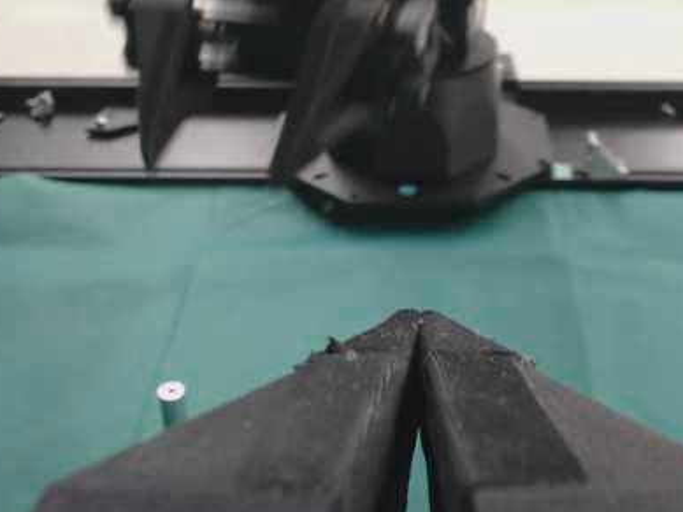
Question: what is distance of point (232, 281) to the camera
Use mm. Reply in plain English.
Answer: The range from the camera to point (232, 281) is 614 millimeters.

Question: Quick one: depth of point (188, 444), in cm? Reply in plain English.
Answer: Point (188, 444) is at a depth of 7.1 centimeters.

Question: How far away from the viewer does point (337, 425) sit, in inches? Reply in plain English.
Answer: Seen from the camera, point (337, 425) lies at a depth of 3.0 inches.

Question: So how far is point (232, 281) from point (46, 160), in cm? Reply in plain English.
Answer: The distance separating point (232, 281) and point (46, 160) is roughly 18.6 centimeters.

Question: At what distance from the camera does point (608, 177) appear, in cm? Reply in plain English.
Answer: Seen from the camera, point (608, 177) lies at a depth of 69.7 centimeters.

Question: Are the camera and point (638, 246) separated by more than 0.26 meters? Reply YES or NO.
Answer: YES.

